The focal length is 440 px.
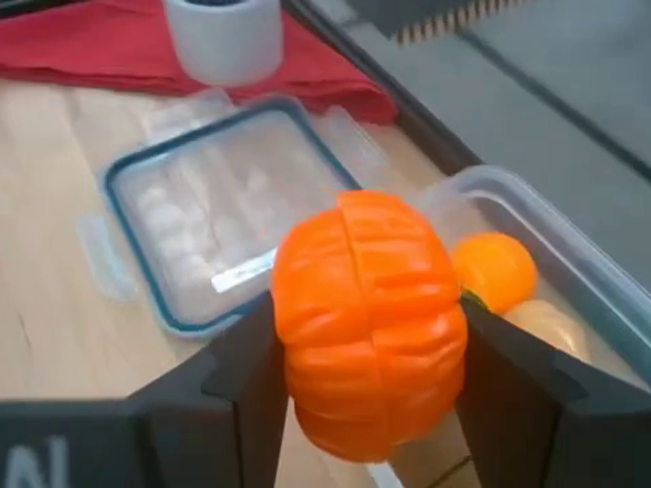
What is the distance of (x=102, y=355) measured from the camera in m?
0.272

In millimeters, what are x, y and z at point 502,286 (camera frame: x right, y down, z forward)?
(102, 25, 254)

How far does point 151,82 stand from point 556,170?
4.757 feet

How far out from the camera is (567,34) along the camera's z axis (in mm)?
1914

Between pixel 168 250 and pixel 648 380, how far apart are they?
302 mm

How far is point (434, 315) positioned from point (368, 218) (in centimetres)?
2.3

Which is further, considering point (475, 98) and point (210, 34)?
point (475, 98)

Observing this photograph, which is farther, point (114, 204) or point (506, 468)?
point (114, 204)

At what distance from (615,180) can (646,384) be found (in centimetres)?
150.4

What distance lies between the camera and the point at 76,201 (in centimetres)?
33.4

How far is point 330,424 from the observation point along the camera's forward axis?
8.4 cm

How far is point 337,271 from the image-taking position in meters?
0.082

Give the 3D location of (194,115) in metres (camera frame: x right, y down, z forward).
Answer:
(-0.112, -0.110, 0.380)

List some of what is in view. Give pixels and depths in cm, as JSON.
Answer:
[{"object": "orange pumpkin", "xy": [370, 323], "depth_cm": 7.8}]

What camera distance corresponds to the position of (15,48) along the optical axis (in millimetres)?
409

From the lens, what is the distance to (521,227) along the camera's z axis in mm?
274

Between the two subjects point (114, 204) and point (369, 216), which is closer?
point (369, 216)

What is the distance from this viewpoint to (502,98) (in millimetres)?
1676
